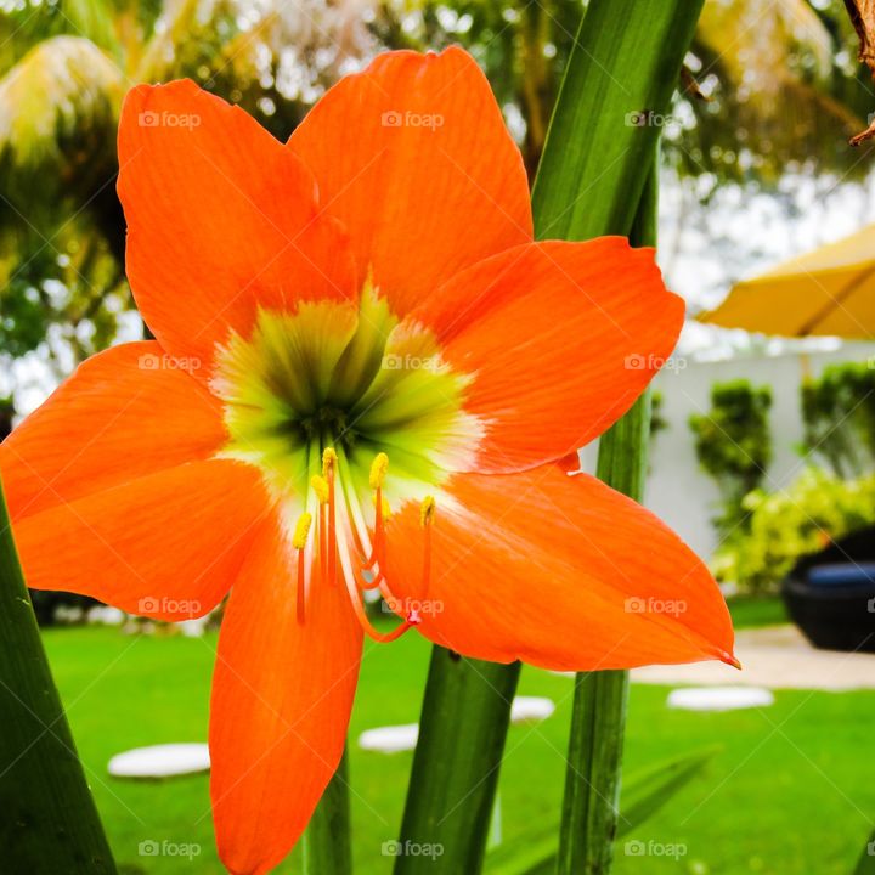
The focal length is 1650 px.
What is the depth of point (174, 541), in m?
0.310
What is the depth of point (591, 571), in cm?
30.1
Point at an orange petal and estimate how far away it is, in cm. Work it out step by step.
Position in the image: (555, 576)
Edges: (390, 542), (728, 613)
Size in the image = √((728 − 390)² + (613 − 542)²) = 345 px
Actual size ≈ 6.3 cm
Distance from the camera = focal length × actual size ÷ size in the image = 1650 × 6.3 ÷ 345 = 30.1 cm
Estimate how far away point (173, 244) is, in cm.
30.3
